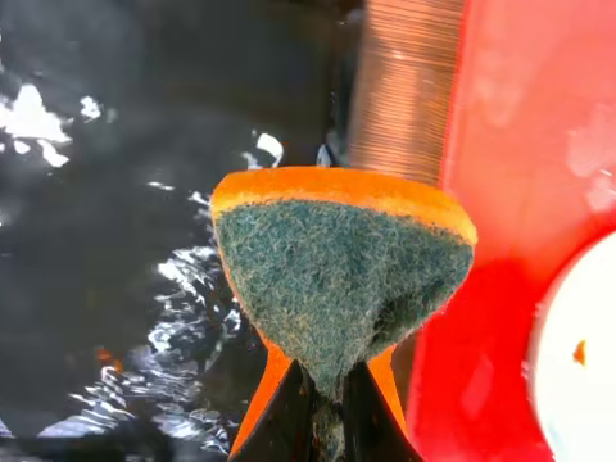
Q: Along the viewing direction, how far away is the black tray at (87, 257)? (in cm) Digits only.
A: 22.2
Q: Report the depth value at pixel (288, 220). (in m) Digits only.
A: 0.085
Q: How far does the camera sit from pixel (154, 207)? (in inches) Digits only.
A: 8.8
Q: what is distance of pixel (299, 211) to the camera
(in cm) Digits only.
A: 8.5
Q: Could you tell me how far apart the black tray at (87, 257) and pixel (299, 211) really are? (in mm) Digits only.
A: 178
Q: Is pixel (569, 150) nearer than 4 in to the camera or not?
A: Nope
